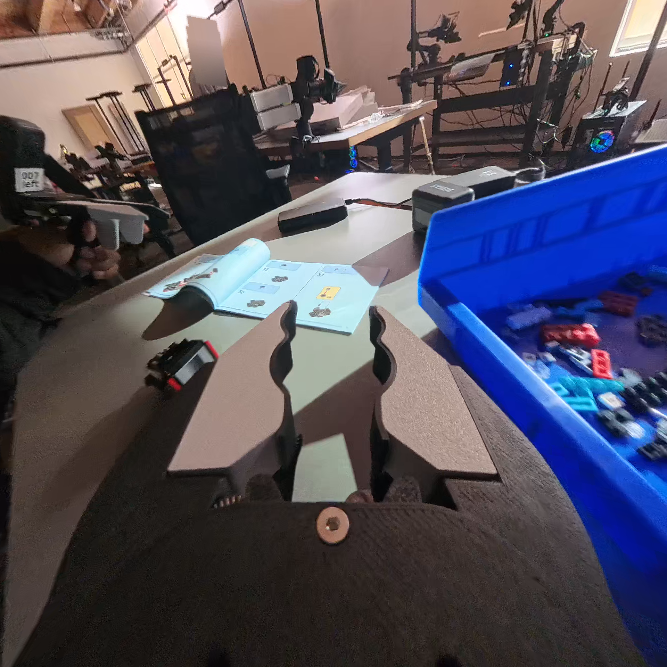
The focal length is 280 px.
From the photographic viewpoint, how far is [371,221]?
479 mm

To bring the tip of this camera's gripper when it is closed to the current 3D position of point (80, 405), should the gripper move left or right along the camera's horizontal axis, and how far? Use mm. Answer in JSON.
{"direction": "left", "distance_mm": 255}

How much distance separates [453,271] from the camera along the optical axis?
0.235m

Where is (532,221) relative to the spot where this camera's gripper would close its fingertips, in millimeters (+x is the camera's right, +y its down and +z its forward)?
(161, -75, 71)

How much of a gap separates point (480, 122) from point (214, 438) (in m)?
3.864

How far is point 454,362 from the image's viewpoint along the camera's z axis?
232 mm

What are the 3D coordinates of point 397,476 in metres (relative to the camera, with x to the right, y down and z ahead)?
(0.017, 0.037, 0.073)

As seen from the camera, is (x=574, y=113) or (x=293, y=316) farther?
(x=574, y=113)

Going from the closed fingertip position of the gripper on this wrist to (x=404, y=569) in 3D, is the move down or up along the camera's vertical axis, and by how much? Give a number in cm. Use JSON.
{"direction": "down", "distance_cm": 5.3}

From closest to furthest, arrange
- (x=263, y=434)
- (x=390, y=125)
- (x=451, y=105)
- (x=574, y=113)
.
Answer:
(x=263, y=434) → (x=390, y=125) → (x=574, y=113) → (x=451, y=105)

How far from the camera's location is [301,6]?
11.568 ft

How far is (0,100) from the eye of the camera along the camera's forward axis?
15.273 ft

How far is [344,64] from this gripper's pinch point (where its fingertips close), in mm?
5001

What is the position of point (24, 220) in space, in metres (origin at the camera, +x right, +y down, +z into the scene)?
(-0.403, -0.147, 0.365)

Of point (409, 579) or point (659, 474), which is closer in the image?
point (409, 579)

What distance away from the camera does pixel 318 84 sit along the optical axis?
1158 mm

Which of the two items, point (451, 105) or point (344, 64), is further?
point (344, 64)

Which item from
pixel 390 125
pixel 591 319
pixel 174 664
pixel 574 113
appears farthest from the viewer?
pixel 574 113

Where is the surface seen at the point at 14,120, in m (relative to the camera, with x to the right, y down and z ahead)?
(-0.372, -0.248, 0.326)

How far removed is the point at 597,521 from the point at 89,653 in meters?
0.204

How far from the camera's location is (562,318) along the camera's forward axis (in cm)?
23.9

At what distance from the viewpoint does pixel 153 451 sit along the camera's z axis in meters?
0.066

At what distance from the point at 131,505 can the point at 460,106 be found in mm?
3724

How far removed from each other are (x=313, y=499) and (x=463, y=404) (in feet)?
0.449

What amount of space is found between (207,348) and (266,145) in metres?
1.617

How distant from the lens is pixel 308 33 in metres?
3.653

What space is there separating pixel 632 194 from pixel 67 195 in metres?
0.641
